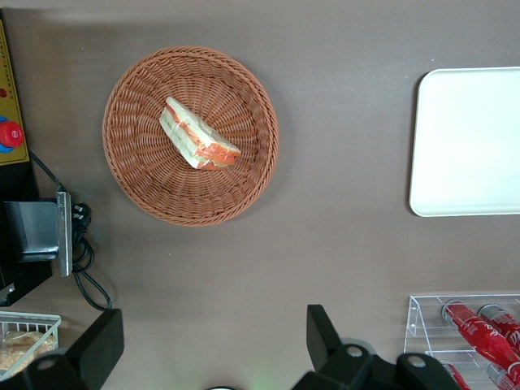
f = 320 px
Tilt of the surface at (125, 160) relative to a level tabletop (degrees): 55
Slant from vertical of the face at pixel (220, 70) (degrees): 27
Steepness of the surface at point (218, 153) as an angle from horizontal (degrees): 56
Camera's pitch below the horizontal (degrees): 77
